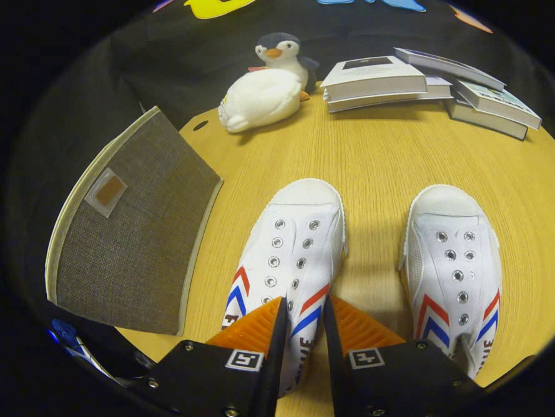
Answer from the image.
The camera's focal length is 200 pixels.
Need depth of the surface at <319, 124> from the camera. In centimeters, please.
around 32.3 cm
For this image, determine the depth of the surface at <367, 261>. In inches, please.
around 6.8 in
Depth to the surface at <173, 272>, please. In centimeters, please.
around 21.2 cm
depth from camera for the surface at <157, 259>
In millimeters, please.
around 193 mm
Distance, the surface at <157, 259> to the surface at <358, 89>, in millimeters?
around 372 mm
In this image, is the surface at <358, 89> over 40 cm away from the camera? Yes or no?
no
